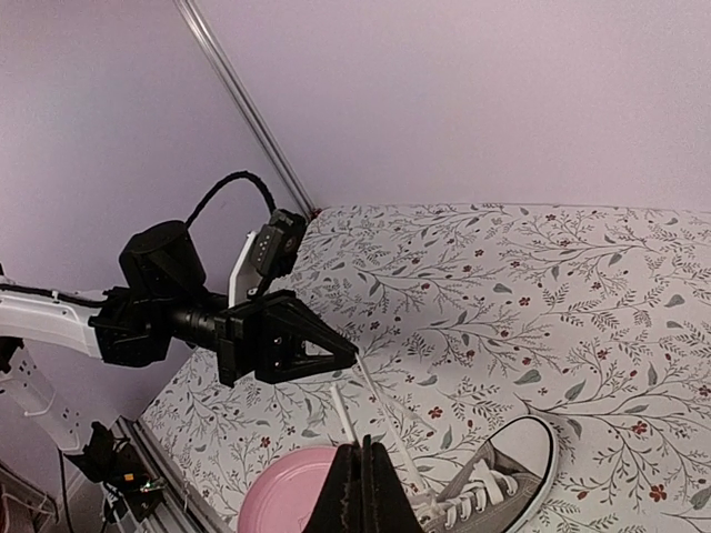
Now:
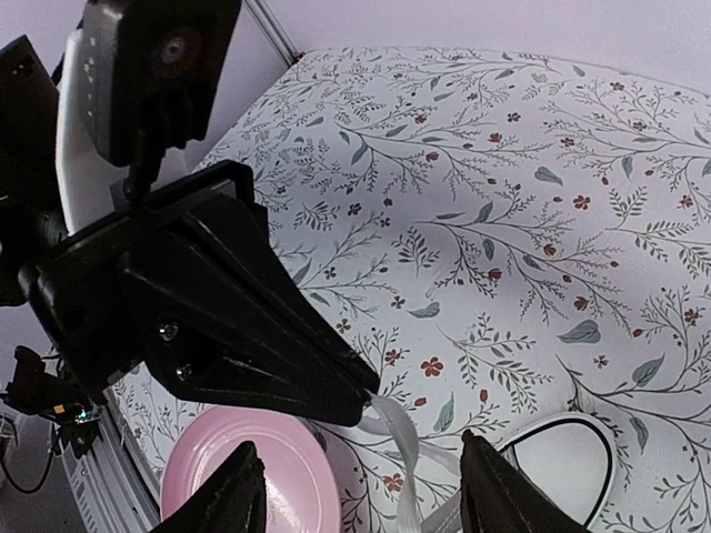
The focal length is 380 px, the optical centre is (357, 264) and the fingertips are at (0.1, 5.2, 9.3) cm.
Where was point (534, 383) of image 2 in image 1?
[501, 411]
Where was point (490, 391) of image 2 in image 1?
[474, 420]
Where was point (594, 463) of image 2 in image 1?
[545, 450]
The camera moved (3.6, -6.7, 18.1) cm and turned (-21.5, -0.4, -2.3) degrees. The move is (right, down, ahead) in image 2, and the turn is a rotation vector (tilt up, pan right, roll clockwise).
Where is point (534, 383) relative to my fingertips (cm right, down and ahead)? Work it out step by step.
Match in image 1: (501, 411)
Lens distortion: too large to triangulate
Estimated depth ~ 24.8 cm
Right of the camera ~ 13.0 cm
Down from the camera ~ 8.8 cm
Offset = (right, down, depth) - fingertips = (13.0, 8.8, 24.8) - (0.1, 5.2, 9.3) = (12.9, 3.6, 15.5) cm
If I closed now, would that point be between the fingertips? no
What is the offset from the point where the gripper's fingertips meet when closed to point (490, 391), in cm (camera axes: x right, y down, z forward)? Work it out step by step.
Match in image 1: (474, 420)
Lens distortion: too large to triangulate
Estimated depth ~ 26.0 cm
Right of the camera ~ 9.9 cm
Down from the camera ~ 9.5 cm
Offset = (right, down, depth) - fingertips = (9.9, 9.5, 26.0) - (0.1, 5.2, 9.3) = (9.8, 4.3, 16.7) cm
If I closed now, would that point be between the fingertips? no
